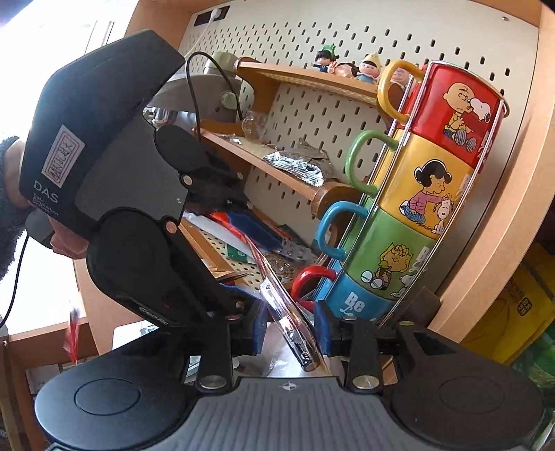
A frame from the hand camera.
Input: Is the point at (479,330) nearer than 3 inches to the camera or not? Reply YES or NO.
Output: NO
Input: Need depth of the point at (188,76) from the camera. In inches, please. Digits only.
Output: 14.1
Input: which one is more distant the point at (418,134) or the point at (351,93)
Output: point at (351,93)
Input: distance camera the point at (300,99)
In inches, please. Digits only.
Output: 16.7
